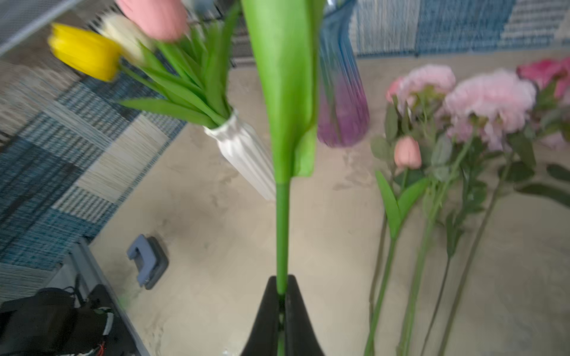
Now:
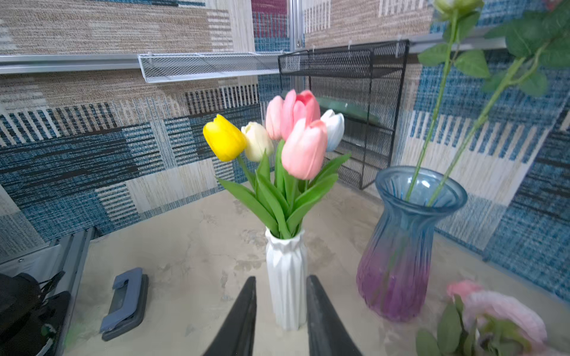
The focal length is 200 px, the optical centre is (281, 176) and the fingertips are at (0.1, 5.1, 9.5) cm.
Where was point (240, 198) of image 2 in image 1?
[157, 110]
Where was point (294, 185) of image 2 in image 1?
[182, 57]
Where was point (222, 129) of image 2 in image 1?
[71, 39]
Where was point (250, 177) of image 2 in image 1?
[147, 82]
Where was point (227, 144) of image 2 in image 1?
[91, 55]
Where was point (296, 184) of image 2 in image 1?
[184, 54]
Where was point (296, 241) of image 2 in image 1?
[234, 121]
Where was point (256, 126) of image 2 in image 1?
[111, 18]
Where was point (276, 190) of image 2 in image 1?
[181, 80]
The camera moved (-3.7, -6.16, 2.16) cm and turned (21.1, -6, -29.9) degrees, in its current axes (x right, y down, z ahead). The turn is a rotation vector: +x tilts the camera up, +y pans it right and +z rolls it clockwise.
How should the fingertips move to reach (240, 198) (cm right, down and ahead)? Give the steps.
Match in image 1: (157, 110)
Lens distortion: small, but non-square pixels can throw off triangulation
Estimated depth ~ 23.1 cm
Right of the camera ~ -4.7 cm
Down from the camera ~ 2.3 cm
Offset = (right, down, depth) - fingertips = (-4.7, 2.3, 23.1) - (0.1, 5.1, 9.5) = (-4.8, -2.8, 13.6) cm
Would the fingertips close on that exact spot? no
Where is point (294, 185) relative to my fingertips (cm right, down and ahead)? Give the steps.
Match in image 1: (182, 57)
Lens distortion: small, but non-square pixels can throw off triangulation
Estimated depth ~ 20.2 cm
Right of the camera = (x - centre x) * depth / focal length = (294 - 281) * 20.2 / 200 = 1.3 cm
Down from the camera = (y - centre y) * depth / focal length = (185 - 176) * 20.2 / 200 = 0.9 cm
Offset = (right, down, depth) - fingertips = (1.3, 0.9, 20.2) - (0.1, 5.1, 9.5) = (1.2, -4.2, 10.7) cm
Would the fingertips close on that exact spot? no
